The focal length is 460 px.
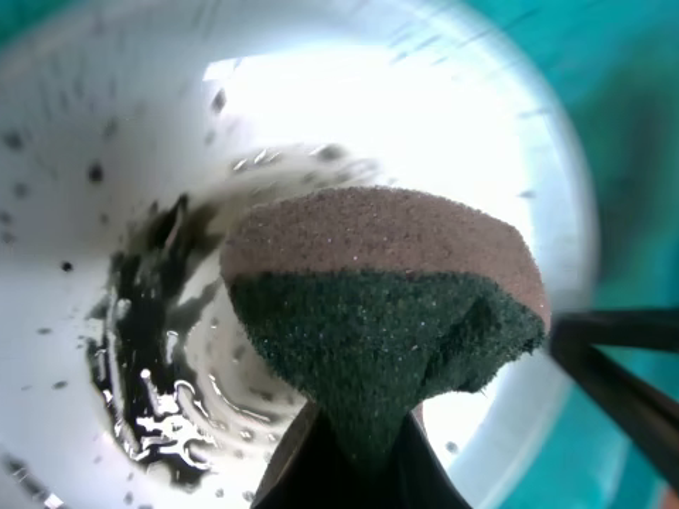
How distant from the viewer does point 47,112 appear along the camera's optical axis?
0.100m

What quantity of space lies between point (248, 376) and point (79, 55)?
0.089 meters

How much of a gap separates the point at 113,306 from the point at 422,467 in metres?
0.087

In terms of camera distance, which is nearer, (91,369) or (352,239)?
(352,239)

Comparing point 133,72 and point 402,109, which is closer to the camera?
point 133,72

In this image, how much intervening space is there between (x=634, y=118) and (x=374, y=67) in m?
0.109

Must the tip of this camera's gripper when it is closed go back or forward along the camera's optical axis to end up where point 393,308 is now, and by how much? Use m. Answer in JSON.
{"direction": "back", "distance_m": 0.030}

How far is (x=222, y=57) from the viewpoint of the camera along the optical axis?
4.23 inches

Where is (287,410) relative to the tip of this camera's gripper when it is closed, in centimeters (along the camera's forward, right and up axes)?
(4.4, -1.9, -1.3)

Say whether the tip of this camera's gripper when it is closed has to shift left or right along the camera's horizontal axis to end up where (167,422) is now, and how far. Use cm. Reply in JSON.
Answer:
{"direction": "left", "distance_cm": 5.1}

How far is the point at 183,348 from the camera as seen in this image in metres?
0.124

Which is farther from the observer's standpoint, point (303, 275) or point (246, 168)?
point (246, 168)

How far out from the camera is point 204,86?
4.27 inches

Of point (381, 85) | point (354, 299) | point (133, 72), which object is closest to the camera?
point (354, 299)

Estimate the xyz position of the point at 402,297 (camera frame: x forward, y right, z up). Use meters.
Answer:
(0.065, 0.009, -0.006)

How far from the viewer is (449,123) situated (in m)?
0.136

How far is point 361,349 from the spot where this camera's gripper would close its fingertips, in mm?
35

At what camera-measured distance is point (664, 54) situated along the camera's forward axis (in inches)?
6.36

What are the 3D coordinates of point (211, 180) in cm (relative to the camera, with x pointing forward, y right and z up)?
(11.5, -3.1, 1.8)

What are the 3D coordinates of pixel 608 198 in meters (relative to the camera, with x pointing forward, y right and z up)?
(0.171, 0.104, 0.021)

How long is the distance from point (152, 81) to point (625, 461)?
10.04 inches

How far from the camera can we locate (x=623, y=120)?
16.3 centimetres

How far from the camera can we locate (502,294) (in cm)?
7.1

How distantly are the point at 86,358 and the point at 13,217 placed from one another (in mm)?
38

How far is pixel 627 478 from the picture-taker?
0.217 meters

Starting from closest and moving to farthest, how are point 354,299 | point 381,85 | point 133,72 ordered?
point 354,299, point 133,72, point 381,85
